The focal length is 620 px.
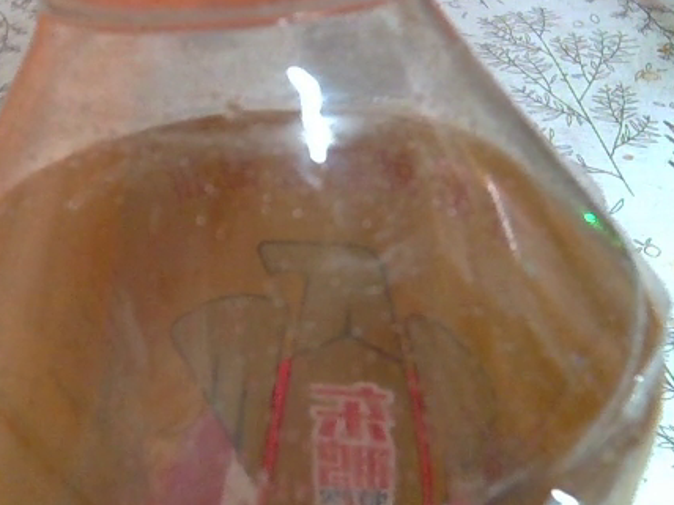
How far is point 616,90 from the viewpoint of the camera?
1.003ft

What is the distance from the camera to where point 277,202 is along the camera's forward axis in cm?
26.4

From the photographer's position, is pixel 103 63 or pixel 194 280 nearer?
pixel 194 280

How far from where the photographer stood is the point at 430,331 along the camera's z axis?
0.213m

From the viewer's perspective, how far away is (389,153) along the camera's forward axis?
0.278 metres

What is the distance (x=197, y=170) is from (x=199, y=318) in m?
0.089

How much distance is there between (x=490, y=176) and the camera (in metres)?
0.261

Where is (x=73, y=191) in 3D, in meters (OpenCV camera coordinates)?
(-0.123, -0.029, 0.278)

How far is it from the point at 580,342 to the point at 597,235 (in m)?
0.052

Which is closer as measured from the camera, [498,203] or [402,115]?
[498,203]

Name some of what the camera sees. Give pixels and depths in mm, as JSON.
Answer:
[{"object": "small bottle", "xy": [266, 339], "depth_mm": 212}]

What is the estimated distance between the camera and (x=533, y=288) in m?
0.221

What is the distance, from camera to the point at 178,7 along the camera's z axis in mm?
372

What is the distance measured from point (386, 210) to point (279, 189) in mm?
49

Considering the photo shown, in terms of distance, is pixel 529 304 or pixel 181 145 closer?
pixel 529 304

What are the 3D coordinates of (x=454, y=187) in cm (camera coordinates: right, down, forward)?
(4.8, -2.7, 25.8)

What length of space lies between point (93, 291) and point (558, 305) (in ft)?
0.562

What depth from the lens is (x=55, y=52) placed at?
374mm
